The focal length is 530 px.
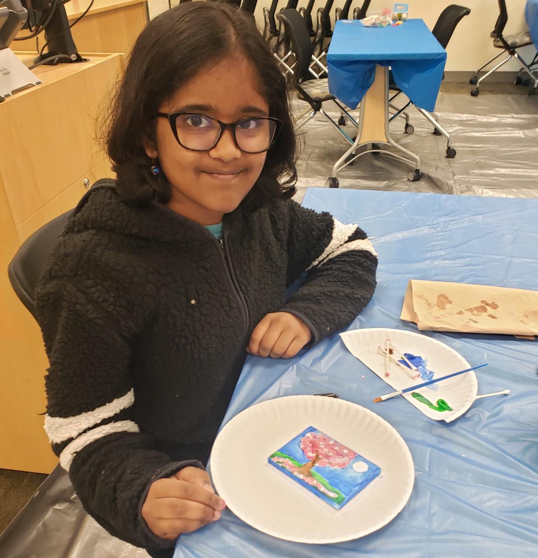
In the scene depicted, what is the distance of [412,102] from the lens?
122 inches

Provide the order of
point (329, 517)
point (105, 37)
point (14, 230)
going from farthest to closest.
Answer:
1. point (105, 37)
2. point (14, 230)
3. point (329, 517)

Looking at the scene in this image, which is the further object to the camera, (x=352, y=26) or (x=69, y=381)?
(x=352, y=26)

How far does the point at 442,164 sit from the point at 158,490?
3.17 metres

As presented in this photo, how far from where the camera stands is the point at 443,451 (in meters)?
0.66

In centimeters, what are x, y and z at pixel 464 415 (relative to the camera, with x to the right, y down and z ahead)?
(27, 19, 72)

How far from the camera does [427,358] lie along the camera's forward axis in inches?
32.4

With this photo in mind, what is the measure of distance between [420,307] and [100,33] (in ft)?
7.64

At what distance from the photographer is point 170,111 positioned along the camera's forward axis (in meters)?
0.74

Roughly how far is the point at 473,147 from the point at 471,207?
98.2 inches

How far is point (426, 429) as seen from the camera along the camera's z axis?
0.69 m

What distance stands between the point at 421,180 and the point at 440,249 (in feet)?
7.18

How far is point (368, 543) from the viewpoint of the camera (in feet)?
1.80

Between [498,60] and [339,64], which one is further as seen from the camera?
[498,60]

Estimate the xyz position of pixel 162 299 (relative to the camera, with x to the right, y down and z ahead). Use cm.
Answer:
(-16, 3, 78)

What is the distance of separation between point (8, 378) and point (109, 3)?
6.94ft

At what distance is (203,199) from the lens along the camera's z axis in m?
0.79

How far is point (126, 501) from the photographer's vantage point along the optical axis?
617 mm

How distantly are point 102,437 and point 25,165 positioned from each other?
807 millimetres

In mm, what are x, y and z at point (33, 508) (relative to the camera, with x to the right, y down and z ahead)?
(-626, 609, 1401)

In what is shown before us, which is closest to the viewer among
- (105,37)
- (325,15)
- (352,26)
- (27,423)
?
(27,423)

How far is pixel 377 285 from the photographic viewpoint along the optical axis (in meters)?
1.03

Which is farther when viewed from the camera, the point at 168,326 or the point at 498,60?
the point at 498,60
